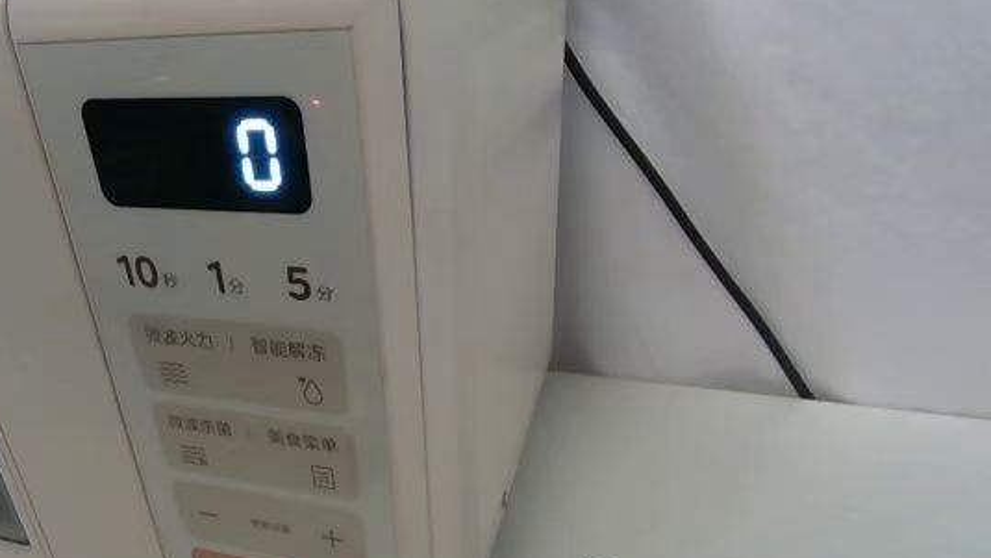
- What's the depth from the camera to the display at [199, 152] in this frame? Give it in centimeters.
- 15 cm.
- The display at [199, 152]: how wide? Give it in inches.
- 1 in.
